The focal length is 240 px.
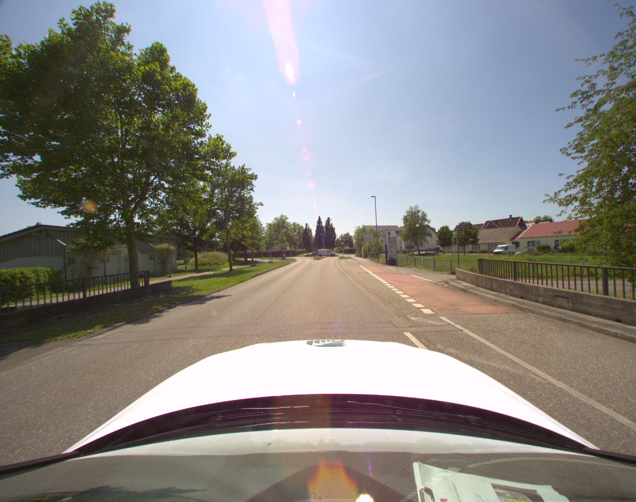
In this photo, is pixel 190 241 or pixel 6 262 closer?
pixel 6 262

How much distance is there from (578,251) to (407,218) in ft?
210

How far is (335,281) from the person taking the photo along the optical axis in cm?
1211

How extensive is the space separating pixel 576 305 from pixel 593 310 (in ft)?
1.00

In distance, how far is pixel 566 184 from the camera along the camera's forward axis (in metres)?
9.01

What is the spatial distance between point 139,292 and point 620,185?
16489 mm

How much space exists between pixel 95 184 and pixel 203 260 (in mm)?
36768

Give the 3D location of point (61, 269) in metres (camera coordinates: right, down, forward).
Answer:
(-16.90, 1.29, 15.44)

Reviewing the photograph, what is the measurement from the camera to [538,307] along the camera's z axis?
214 inches

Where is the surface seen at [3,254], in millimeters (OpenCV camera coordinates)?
(-20722, 329, 15448)

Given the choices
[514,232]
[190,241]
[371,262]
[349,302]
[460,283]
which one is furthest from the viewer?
[514,232]

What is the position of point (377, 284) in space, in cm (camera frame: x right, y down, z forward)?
(248, 153, 1060)

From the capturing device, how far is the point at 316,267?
22709 mm

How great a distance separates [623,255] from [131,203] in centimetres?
1896

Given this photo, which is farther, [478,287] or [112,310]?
[478,287]

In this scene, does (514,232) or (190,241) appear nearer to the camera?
(190,241)

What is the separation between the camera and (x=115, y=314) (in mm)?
6604

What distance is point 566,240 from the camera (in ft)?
20.8

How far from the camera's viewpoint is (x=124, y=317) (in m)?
6.08

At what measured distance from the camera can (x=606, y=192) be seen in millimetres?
7389

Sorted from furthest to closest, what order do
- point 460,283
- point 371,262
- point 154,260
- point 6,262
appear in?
point 371,262
point 154,260
point 6,262
point 460,283

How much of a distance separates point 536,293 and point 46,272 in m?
23.1

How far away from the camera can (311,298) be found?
760 cm
